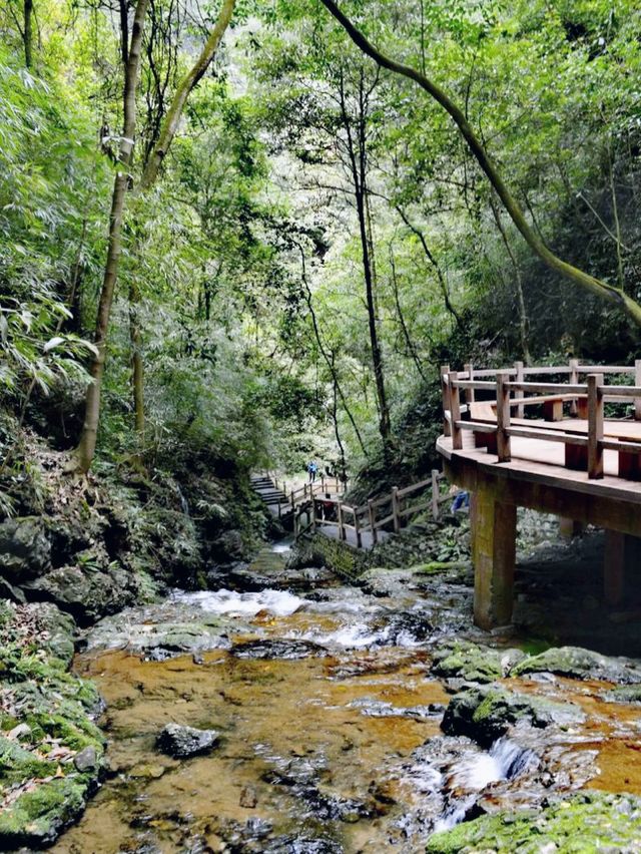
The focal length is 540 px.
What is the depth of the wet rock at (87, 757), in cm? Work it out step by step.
Edge pixels: (88, 745), (88, 772)
Actual span ~ 21.6 cm
Span in the image = 772 - 745 = 27 px
Depth = focal length * actual span / span in the image = 540 * 21.6 / 27 = 432.0 cm
